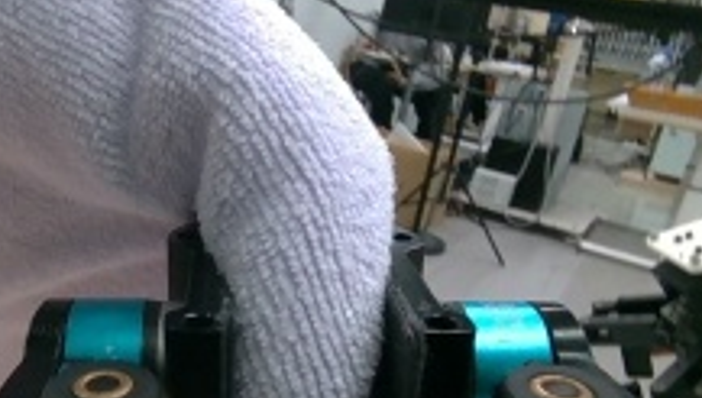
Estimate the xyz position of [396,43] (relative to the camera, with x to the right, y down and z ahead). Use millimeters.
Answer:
(222, -836, 3967)

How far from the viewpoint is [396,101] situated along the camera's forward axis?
3.818 m

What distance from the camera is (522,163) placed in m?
3.658

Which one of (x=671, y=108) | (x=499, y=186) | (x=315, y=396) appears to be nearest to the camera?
(x=315, y=396)

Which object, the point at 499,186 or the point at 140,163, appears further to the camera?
the point at 499,186

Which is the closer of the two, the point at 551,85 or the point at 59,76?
the point at 59,76

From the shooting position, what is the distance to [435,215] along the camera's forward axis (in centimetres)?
324.2

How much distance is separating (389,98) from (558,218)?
103.4 cm

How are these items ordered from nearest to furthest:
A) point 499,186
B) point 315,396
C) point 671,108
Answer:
point 315,396 < point 671,108 < point 499,186

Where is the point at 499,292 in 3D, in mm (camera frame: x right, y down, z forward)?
(528, 349, 2699)

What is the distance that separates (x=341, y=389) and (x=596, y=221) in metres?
3.930

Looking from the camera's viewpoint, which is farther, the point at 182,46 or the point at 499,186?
the point at 499,186

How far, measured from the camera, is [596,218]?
383.2 centimetres

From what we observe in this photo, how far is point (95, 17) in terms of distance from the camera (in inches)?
3.31

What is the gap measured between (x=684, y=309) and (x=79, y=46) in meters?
0.473

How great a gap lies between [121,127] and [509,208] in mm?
3620

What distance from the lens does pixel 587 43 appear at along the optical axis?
372.6 cm

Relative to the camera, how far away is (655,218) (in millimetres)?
3977

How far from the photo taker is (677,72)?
11.001 ft

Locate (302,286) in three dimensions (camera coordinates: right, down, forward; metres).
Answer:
(-0.006, 0.010, 0.082)

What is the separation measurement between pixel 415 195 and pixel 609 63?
1.252 m

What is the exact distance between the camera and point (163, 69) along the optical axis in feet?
0.278

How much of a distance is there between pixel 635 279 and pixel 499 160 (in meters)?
0.860
